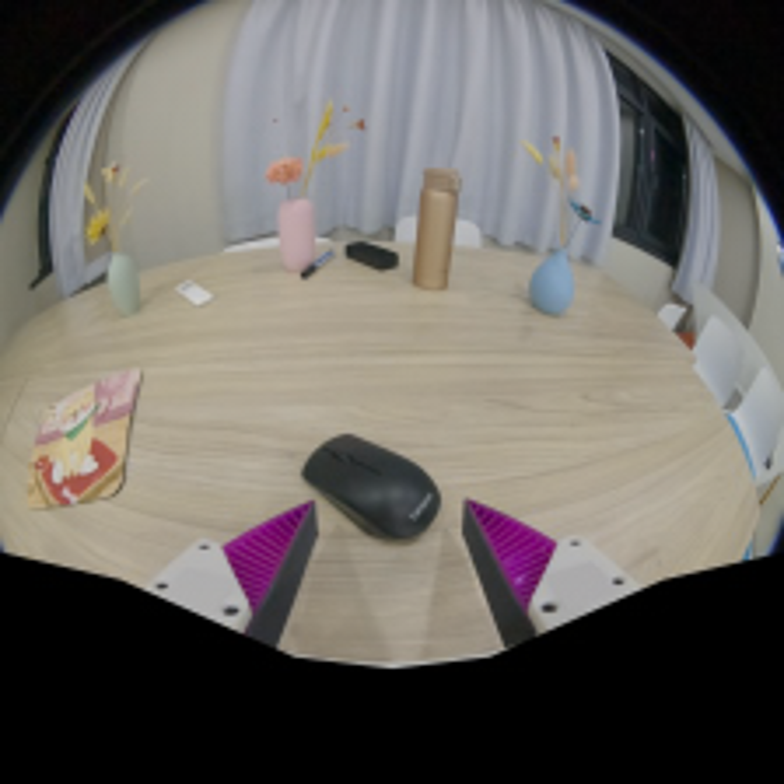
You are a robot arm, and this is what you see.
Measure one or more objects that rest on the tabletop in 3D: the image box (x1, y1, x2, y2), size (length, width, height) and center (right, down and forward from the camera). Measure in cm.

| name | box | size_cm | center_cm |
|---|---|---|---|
| black computer mouse | [301, 434, 441, 539] | [10.0, 5.4, 3.5] | [-1.6, 7.0, 21.6] |

